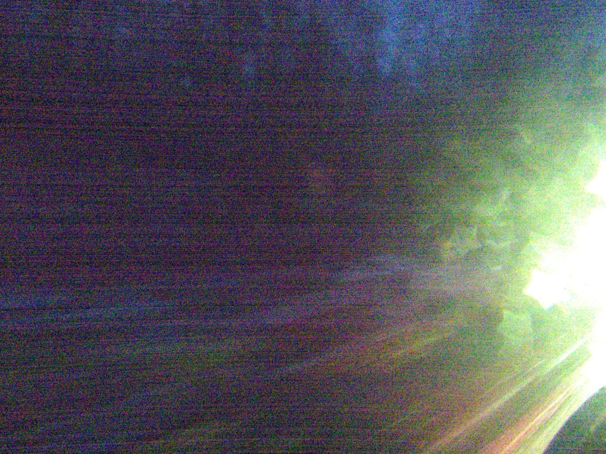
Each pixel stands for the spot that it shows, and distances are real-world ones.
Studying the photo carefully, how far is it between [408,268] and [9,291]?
6.88m

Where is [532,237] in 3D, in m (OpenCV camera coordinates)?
(8.22, 0.37, 13.83)

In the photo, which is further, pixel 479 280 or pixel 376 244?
pixel 376 244

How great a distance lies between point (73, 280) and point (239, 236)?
18.1 feet

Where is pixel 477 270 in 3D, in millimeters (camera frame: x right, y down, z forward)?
(3661, 887, 8078)

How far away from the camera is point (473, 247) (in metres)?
10.5

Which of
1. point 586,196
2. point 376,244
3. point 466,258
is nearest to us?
point 466,258

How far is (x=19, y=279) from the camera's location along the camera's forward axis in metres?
4.23

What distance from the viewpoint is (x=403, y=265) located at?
8377 millimetres

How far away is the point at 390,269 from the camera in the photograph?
788 centimetres

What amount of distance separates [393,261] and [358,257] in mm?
790

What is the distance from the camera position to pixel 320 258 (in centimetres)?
798

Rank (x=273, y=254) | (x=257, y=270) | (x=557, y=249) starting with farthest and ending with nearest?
(x=557, y=249) → (x=273, y=254) → (x=257, y=270)

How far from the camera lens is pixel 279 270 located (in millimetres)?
6947

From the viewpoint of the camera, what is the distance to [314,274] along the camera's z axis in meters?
6.91

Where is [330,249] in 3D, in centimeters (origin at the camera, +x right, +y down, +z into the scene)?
(58, 47, 813)

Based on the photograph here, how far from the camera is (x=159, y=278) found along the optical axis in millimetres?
5109

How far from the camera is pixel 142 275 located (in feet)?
16.8

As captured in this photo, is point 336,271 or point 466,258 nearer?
point 336,271

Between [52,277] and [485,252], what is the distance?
9281mm

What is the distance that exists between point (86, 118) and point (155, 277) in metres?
2.76

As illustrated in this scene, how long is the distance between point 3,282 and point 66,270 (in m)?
0.89
